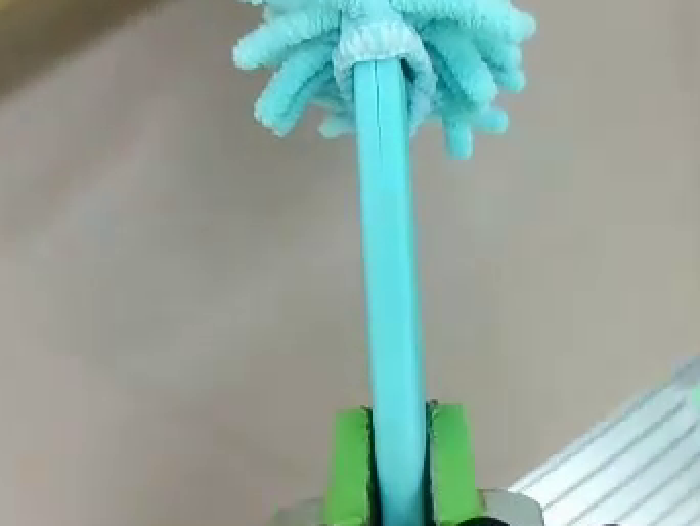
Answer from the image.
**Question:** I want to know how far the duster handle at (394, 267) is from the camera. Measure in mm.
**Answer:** Roughly 130 millimetres

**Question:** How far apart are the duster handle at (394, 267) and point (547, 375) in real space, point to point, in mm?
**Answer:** Roughly 410 millimetres

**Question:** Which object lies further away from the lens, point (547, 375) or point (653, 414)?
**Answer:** Point (653, 414)

